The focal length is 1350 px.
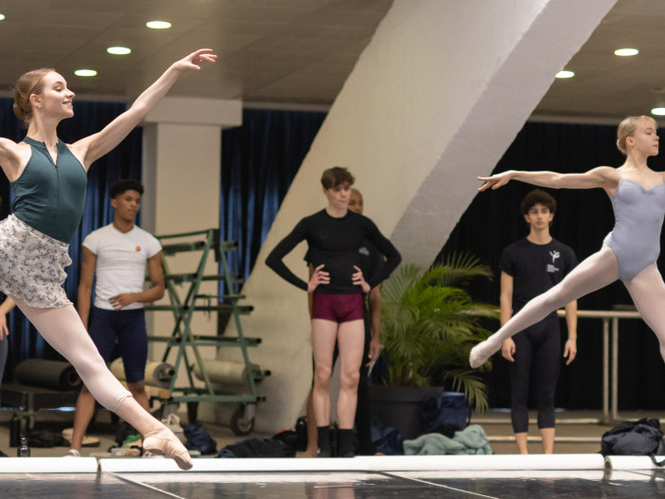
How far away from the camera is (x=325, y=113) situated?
14.6m

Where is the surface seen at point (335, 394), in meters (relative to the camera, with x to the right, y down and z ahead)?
(0.02, 1.00, 9.29)

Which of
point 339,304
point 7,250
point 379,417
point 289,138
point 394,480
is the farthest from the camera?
point 289,138

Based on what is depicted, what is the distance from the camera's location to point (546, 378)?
7.11 m

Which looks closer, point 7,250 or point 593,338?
point 7,250

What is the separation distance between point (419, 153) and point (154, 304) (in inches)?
190

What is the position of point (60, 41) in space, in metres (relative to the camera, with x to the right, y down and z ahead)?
(-2.15, -1.65, 10.60)

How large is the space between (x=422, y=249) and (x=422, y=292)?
17.0 inches

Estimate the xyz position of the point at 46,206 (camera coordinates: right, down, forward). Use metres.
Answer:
(-0.88, -0.13, 4.10)

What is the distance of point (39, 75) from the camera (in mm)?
4217

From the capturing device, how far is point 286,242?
7.35 meters

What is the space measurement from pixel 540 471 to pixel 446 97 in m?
3.03

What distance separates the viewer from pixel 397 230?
865cm

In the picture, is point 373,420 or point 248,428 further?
point 248,428

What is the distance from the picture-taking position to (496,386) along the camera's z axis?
563 inches

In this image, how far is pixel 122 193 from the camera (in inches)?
297

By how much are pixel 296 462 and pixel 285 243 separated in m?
2.11

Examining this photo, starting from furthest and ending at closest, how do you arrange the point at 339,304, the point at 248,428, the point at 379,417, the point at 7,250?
the point at 248,428 → the point at 379,417 → the point at 339,304 → the point at 7,250

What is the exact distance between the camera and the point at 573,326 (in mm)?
7296

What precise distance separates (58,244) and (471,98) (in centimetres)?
404

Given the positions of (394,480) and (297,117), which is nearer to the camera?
(394,480)

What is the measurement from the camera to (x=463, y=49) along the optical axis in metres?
7.87

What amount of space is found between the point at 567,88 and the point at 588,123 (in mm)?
2434
